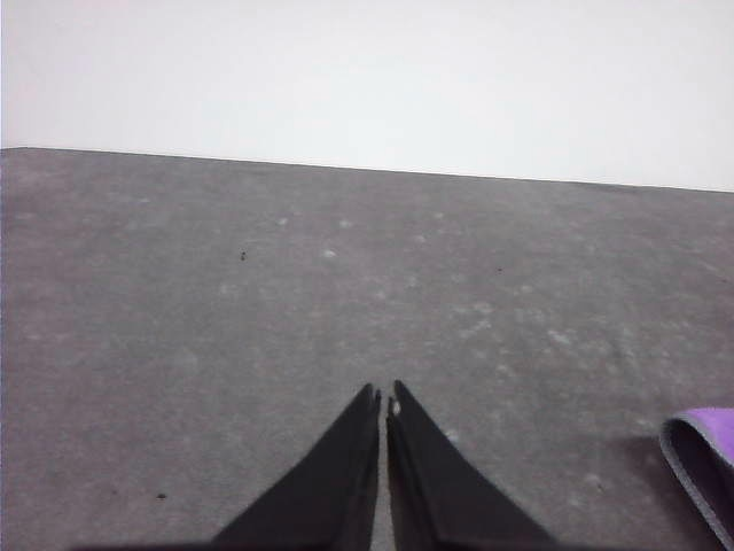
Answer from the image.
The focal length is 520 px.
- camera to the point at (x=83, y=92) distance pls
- 64.7 cm
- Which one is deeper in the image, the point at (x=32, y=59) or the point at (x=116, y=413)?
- the point at (x=32, y=59)
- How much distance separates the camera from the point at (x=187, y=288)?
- 41.1 cm
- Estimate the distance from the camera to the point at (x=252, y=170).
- 68.0 cm
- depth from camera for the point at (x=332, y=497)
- 7.9 cm
